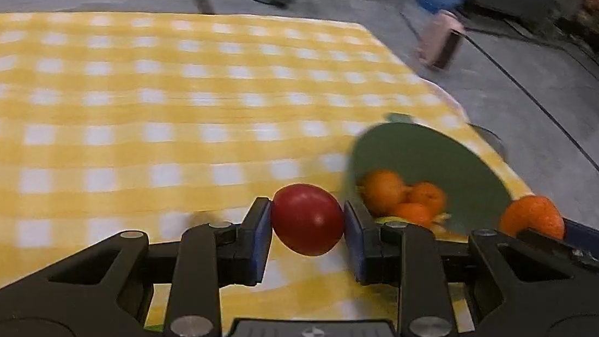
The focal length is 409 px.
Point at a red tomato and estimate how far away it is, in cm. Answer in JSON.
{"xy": [307, 219], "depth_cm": 13.6}
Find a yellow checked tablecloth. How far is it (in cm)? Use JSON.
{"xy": [92, 102], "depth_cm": 38.9}
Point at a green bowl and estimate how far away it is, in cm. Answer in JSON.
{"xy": [425, 151], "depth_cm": 43.4}
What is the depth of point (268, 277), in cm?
31.6
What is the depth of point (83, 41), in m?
0.458
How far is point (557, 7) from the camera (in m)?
3.517
